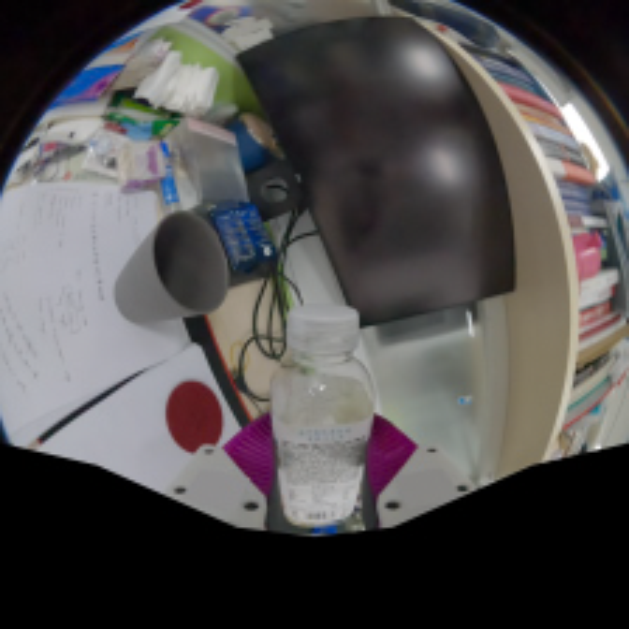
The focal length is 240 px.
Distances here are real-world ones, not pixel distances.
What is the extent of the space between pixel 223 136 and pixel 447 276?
1.415ft

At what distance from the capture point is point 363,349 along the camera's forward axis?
50.5cm

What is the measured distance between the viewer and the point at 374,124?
253mm

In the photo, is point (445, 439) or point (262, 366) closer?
point (262, 366)

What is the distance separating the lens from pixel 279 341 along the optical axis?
45.9 centimetres

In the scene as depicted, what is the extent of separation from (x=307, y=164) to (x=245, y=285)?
22.7 cm

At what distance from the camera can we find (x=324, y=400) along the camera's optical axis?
0.101 metres

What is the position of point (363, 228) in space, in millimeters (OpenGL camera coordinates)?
(70, 123, -341)

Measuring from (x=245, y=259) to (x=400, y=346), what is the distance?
34.6cm

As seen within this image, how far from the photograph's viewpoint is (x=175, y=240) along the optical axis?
7.57 inches

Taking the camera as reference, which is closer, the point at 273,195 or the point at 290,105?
the point at 290,105

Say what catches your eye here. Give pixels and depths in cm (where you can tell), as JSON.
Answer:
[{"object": "dark monitor", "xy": [394, 169], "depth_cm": 28.5}, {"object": "red disc", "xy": [192, 414], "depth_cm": 23.4}, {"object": "white desk", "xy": [85, 324]}, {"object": "grey cup", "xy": [195, 256], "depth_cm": 20.8}, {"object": "clear plastic bottle", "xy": [321, 422]}]

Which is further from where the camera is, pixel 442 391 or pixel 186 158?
pixel 442 391

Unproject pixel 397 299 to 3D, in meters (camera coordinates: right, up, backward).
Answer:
(0.133, 0.023, -0.388)

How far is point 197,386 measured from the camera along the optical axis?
255 millimetres

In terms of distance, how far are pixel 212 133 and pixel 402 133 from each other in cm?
28.1

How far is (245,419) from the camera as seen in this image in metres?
0.316

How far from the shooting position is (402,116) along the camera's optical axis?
0.775 ft
